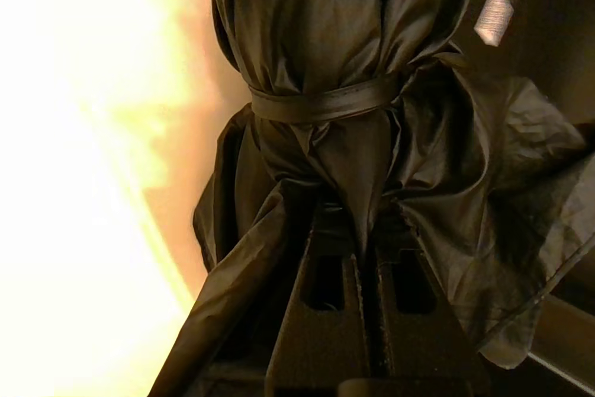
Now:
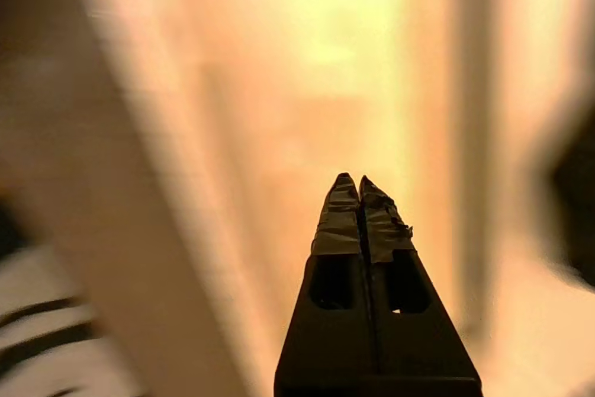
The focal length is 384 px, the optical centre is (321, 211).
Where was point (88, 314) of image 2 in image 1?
out of view
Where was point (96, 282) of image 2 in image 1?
out of view
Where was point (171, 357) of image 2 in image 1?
out of view
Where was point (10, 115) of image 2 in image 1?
out of view
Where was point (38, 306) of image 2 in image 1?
out of view
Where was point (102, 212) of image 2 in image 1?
out of view
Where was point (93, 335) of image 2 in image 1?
out of view
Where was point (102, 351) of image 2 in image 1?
out of view
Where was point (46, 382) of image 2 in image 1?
out of view
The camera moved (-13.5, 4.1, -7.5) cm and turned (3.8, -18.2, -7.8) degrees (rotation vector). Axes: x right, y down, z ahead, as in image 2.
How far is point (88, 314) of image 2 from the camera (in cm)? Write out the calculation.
Match in image 1: out of view, so can't triangulate
Estimated depth ~ 62.7 cm
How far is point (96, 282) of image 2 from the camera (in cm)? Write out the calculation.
Match in image 1: out of view, so can't triangulate
Estimated depth ~ 61.5 cm
